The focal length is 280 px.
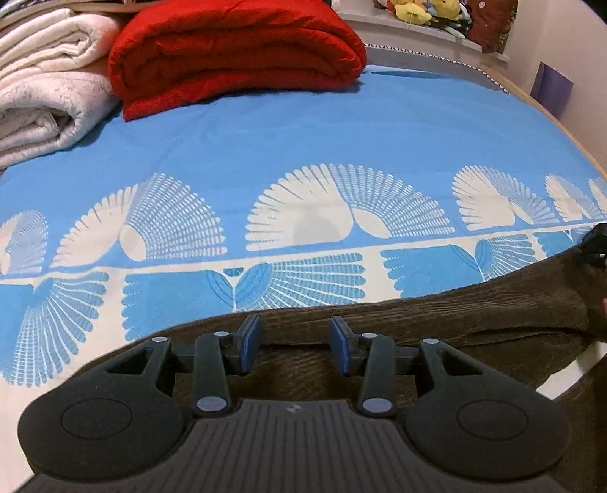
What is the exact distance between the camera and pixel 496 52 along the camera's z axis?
795mm

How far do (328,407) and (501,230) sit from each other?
40.7cm

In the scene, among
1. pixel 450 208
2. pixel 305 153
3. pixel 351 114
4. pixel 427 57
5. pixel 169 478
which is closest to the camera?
pixel 169 478

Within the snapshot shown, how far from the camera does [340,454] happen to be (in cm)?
4.5

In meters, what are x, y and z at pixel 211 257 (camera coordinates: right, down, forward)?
(-0.092, 0.003, 0.296)

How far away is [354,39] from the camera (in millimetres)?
453

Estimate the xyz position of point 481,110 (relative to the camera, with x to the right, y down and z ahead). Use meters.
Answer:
(0.508, -0.397, 0.577)

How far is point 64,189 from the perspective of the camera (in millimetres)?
367

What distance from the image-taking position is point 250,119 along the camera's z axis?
0.466 m

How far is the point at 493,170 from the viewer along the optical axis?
418 mm

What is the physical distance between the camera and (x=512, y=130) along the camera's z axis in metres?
0.536

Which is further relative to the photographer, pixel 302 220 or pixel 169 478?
pixel 302 220

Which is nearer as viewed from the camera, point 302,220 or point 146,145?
point 302,220

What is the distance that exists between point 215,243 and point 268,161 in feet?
0.522

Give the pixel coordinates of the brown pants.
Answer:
[474,315]

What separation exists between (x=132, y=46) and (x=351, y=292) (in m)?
0.551

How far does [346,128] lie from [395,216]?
0.701 feet

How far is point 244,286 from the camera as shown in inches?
10.94
